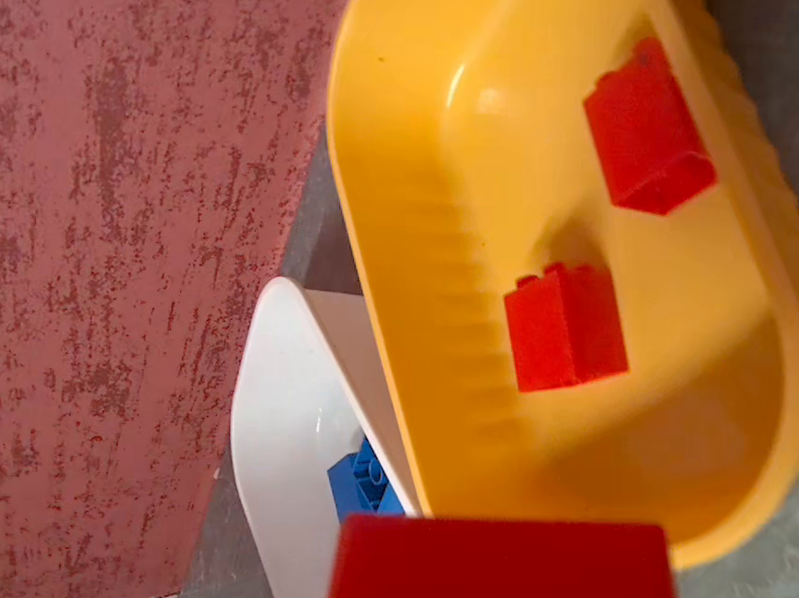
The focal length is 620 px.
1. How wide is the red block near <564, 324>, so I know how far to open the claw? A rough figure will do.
~0.04 meters.
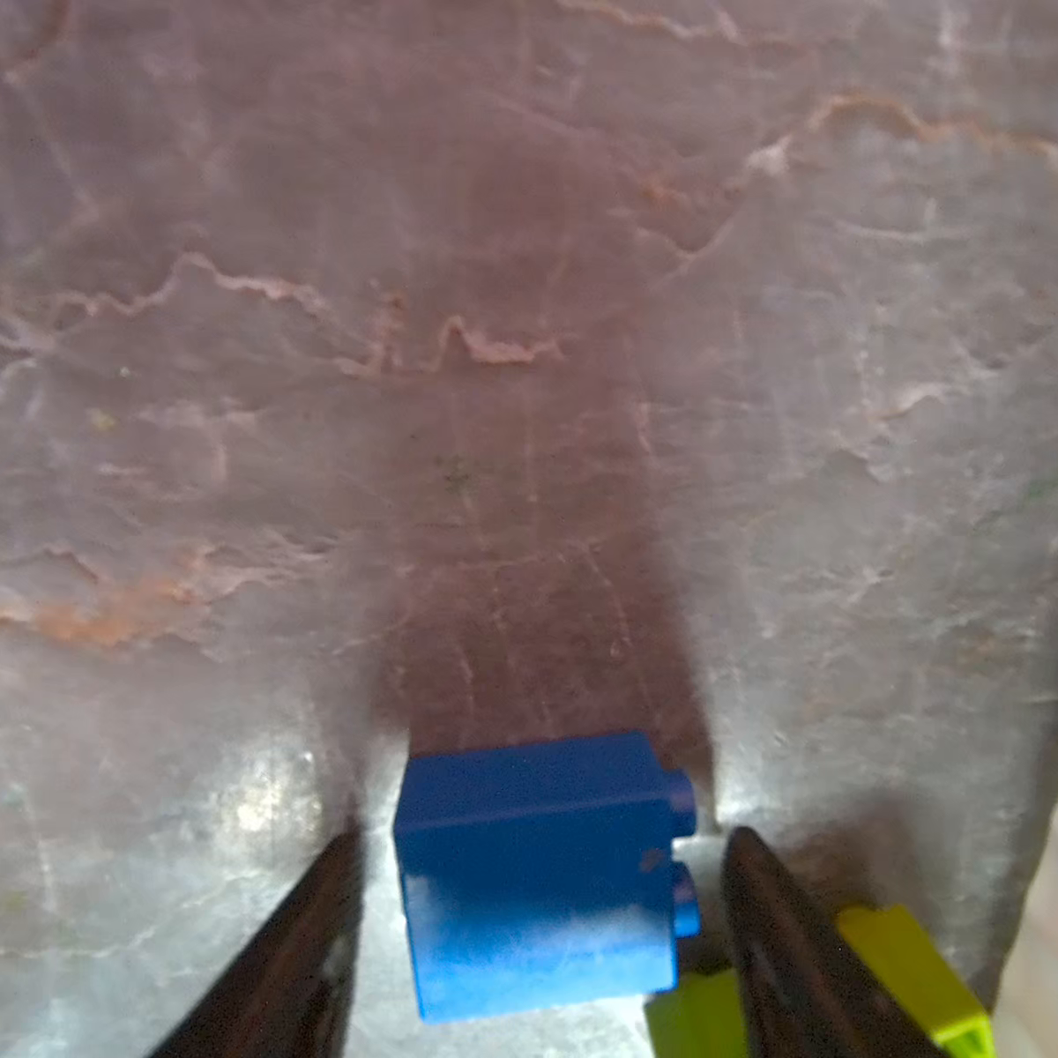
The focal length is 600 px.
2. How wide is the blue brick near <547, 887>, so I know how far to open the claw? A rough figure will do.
~0.04 meters.
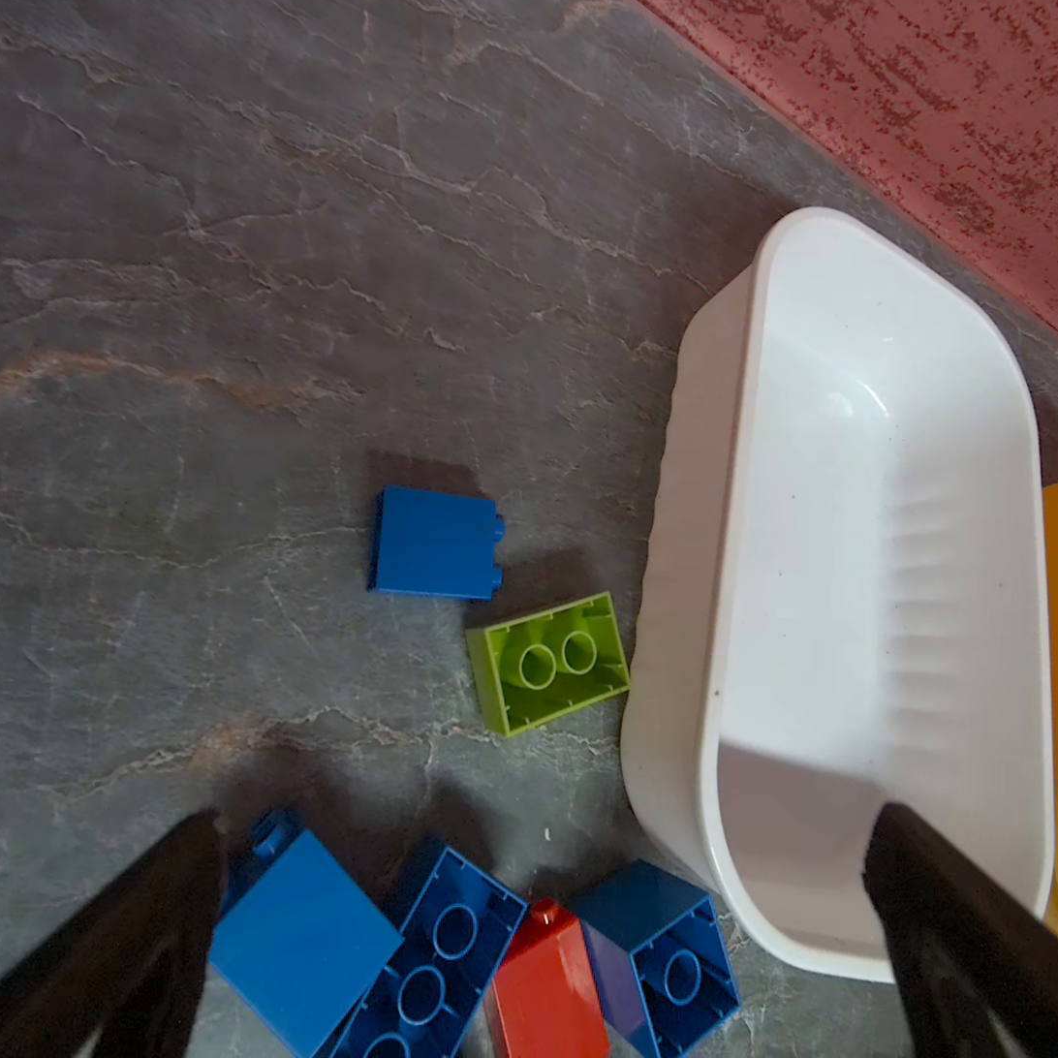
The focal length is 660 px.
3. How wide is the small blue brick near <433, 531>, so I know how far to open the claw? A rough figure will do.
~0.04 meters.
